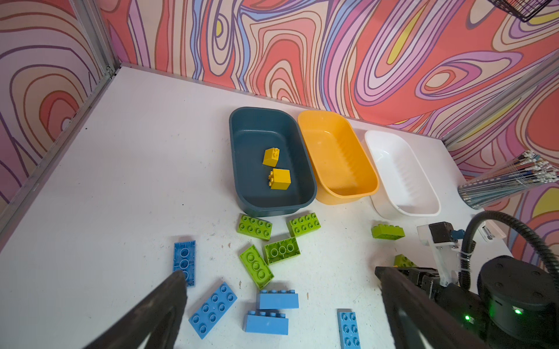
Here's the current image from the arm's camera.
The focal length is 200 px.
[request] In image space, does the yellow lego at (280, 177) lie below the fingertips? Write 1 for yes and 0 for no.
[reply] 0.
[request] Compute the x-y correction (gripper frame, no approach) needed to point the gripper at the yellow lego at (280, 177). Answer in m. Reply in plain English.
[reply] Aligning the claw with the yellow lego at (280, 177) in the end effector's frame takes 0.003 meters to the right and 0.112 meters down.
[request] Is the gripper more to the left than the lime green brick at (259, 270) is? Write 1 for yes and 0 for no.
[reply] 0
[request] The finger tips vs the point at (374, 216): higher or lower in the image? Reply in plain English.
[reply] In the image, the finger tips appear lower than the point at (374, 216).
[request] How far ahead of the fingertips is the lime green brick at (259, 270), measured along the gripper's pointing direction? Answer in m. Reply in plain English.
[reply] The axial distance from the jaws to the lime green brick at (259, 270) is 0.172 meters.
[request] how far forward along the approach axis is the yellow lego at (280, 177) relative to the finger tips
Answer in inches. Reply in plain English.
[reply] The approach depth from the fingertips to the yellow lego at (280, 177) is about 12.2 inches.
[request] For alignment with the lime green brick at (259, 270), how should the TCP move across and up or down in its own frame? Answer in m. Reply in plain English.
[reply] To line the gripper up with the lime green brick at (259, 270) in its own frame, it should move 0.036 meters to the left and 0.211 meters down.
